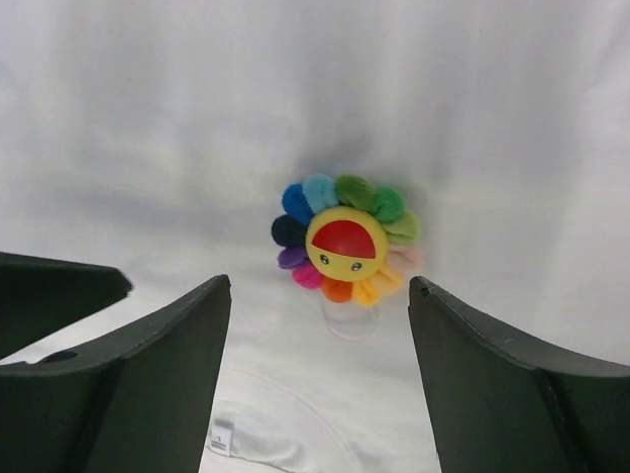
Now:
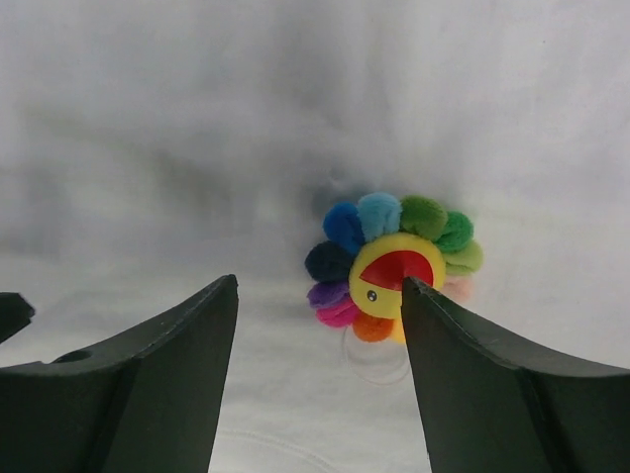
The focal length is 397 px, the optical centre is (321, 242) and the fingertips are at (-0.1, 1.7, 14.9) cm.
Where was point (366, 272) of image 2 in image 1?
[316, 239]
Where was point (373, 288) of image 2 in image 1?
[323, 253]
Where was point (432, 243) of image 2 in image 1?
[369, 214]
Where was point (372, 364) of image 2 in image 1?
[343, 323]
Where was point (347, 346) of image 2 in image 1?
[321, 306]
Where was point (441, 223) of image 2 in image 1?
[370, 197]
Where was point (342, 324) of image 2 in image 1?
[313, 287]
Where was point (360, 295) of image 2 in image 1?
[315, 259]
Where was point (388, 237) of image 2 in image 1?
[330, 209]
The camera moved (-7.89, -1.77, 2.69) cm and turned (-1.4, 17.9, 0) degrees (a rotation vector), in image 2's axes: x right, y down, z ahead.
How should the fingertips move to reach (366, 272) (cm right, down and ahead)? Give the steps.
In image 1: (316, 239)
Lens distortion: small
Without the rotation = (316, 239) rotated by (1.4, -17.9, 0) degrees = (187, 229)
Shift in x = 187 − 366 = -179 px
Pixels from centre = 187 − 321 = -134 px
Depth = (focal length × move right − pixels from centre × move ahead) ÷ shift = (397 × (-7.89) − (-134) × 2.69) ÷ (-179) = (-3132.33 − (-360.46)) ÷ (-179) = -2771.87 ÷ (-179) = 15.5 cm
Right of the camera = (x − centre x) × depth ÷ focal length = (366 − 321) × 15.5 ÷ 397 = 1.8 cm
Down from the camera = (y − centre y) × depth ÷ focal length = (272 − 242) × 15.5 ÷ 397 = 1.2 cm
Offset = (right, down, depth) − fingertips = (1.8, 1.2, 15.5) − (-0.1, 1.7, 14.9) = (1.9, -0.5, 0.6) cm
Is that point where the fingertips would close? maybe
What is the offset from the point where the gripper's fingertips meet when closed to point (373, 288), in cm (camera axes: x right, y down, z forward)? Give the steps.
In image 1: (323, 253)
Lens distortion: small
Without the rotation = (323, 253) rotated by (1.4, -17.9, 0) degrees = (195, 244)
Shift in x = 195 − 373 = -178 px
Pixels from centre = 195 − 321 = -126 px
Depth = (focal length × move right − pixels from centre × move ahead) ÷ shift = (397 × (-7.89) − (-126) × 2.69) ÷ (-178) = (-3132.33 − (-338.94)) ÷ (-178) = -2793.39 ÷ (-178) = 15.7 cm
Right of the camera = (x − centre x) × depth ÷ focal length = (373 − 321) × 15.7 ÷ 397 = 2.1 cm
Down from the camera = (y − centre y) × depth ÷ focal length = (288 − 242) × 15.7 ÷ 397 = 1.8 cm
Offset = (right, down, depth) − fingertips = (2.1, 1.8, 15.7) − (-0.1, 1.7, 14.9) = (2.2, 0.1, 0.8) cm
Is that point where the fingertips would close? maybe
